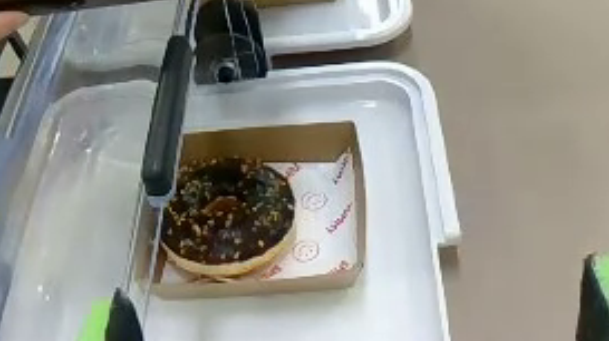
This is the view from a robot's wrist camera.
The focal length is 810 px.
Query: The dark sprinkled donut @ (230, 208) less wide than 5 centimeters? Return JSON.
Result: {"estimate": false}
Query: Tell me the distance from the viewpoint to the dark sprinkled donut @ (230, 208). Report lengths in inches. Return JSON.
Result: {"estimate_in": 20.4}
